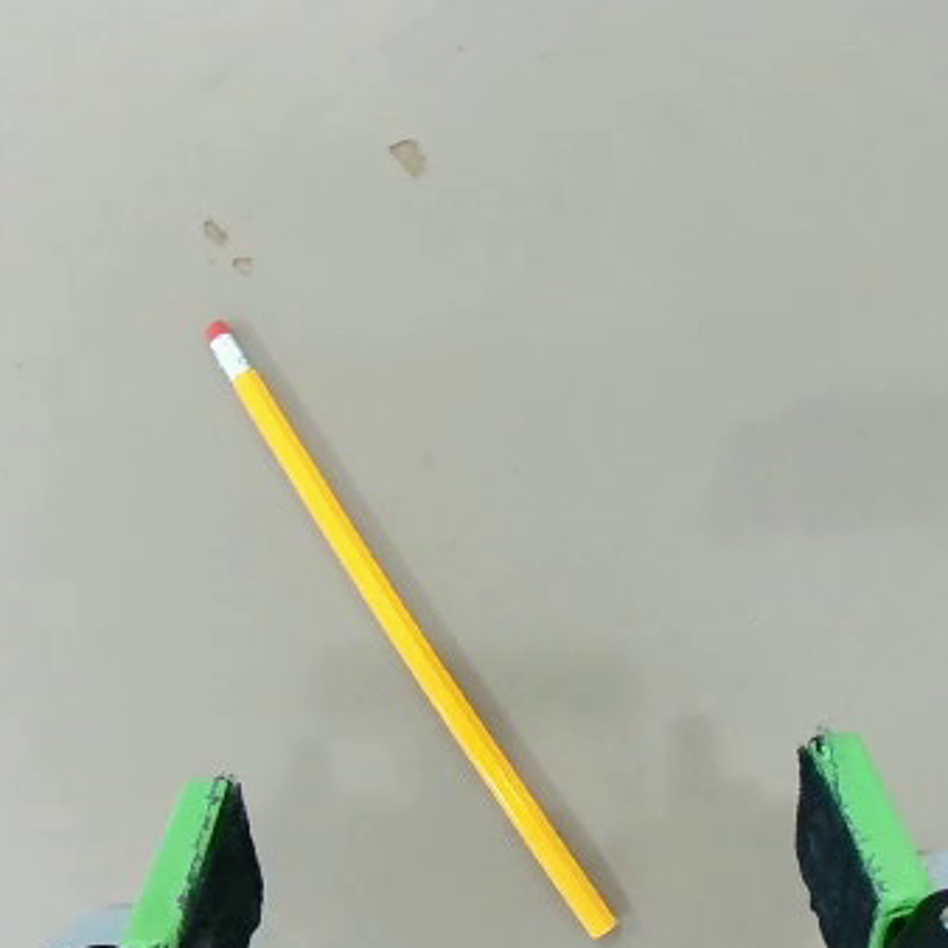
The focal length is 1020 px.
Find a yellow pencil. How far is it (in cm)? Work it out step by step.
Location: (410, 629)
Endpoints: (209, 330), (605, 936)
Size in the image = √((605 − 209)² + (936 − 330)²) = 724 px
Real size ≈ 18.5 cm
Distance from the camera = focal length × real size / size in the image = 1020 × 18.5 / 724 = 26.1 cm
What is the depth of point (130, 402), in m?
0.270
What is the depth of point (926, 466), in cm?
23.5
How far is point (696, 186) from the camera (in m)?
0.251
